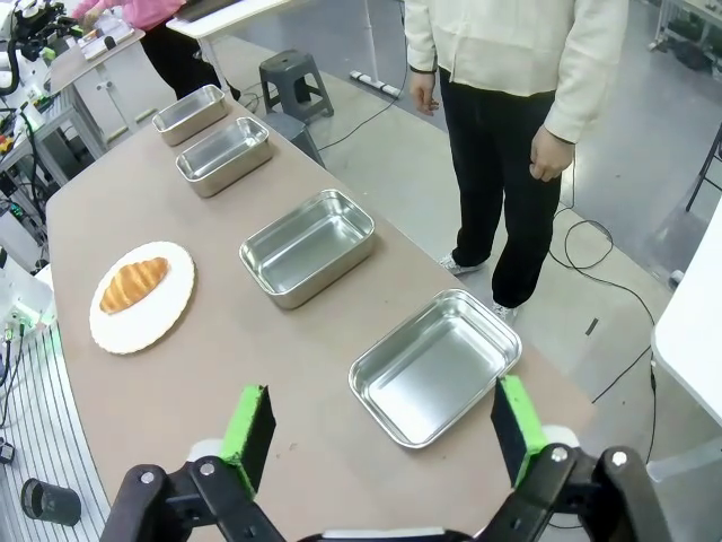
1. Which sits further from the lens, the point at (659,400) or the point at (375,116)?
The point at (375,116)
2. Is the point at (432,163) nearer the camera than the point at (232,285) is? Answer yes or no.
No
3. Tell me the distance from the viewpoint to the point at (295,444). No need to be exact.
18 in
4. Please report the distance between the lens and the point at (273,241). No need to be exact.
24 in
